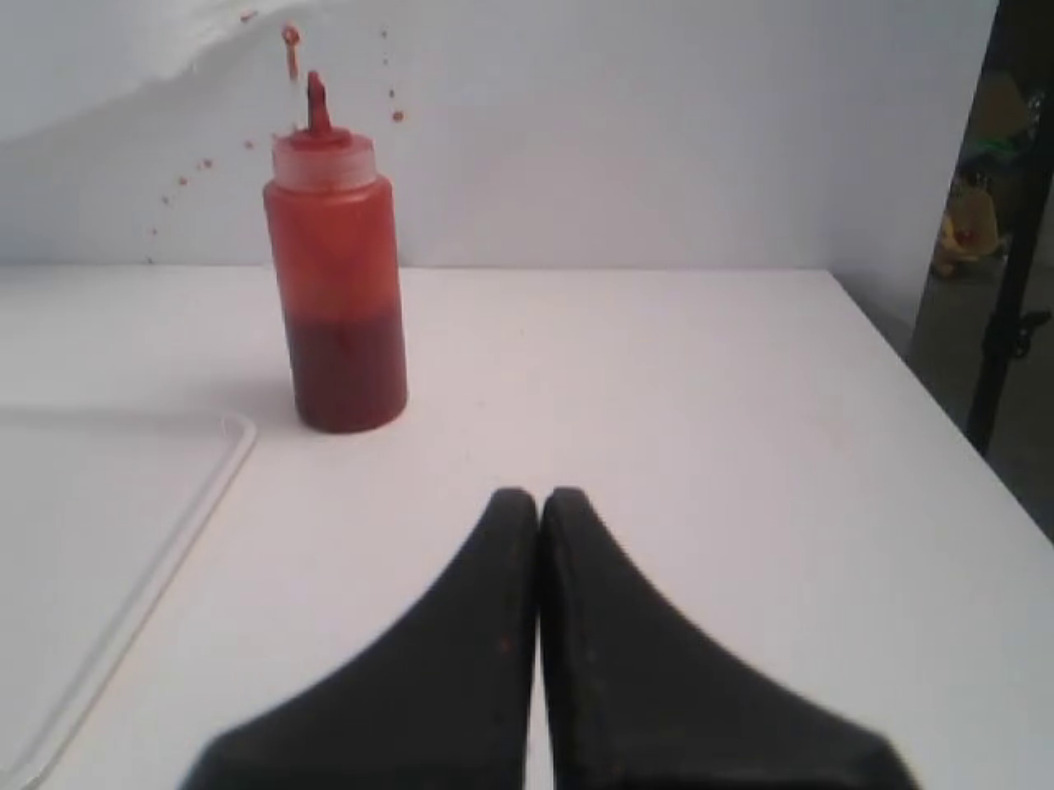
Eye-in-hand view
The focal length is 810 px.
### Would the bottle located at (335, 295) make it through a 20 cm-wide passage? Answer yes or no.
Yes.

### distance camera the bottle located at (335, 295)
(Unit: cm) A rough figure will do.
Roughly 46 cm.

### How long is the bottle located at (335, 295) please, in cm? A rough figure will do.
Roughly 21 cm.

